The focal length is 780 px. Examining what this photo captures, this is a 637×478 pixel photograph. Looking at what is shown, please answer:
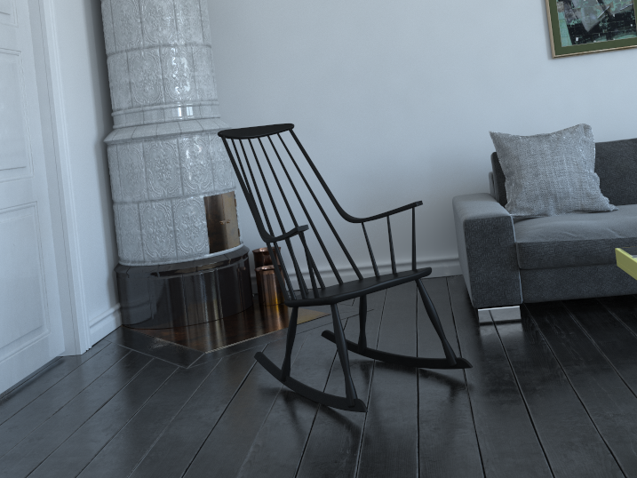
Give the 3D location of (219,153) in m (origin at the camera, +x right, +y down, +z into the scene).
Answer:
(-0.55, -0.48, 4.35)

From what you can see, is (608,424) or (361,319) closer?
(608,424)

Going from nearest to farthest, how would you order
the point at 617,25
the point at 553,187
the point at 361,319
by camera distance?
the point at 361,319 → the point at 553,187 → the point at 617,25

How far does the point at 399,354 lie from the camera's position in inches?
132

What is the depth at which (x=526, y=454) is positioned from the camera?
90.3 inches

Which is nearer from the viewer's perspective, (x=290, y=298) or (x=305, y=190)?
(x=290, y=298)

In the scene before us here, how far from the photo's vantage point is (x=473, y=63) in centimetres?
455

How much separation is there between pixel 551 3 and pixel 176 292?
270 cm

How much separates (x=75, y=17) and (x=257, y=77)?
1.13 meters

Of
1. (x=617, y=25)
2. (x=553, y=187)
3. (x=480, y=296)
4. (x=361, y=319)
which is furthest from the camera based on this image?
(x=617, y=25)

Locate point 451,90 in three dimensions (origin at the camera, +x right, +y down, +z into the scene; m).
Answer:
(0.80, -0.88, 4.59)

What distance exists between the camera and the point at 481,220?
11.6 feet

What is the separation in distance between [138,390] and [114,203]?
1.45m

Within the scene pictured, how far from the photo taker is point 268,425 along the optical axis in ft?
9.02

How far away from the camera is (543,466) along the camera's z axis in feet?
7.25

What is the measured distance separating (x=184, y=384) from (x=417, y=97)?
7.38ft

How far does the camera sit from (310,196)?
15.7 ft

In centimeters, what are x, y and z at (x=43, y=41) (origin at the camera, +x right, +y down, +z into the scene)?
(-136, -96, 376)

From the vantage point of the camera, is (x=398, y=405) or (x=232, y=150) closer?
(x=398, y=405)

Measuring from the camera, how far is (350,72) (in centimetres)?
465

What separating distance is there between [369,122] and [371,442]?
8.36 feet

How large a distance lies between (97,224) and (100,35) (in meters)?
1.12

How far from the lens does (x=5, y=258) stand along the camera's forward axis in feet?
11.3
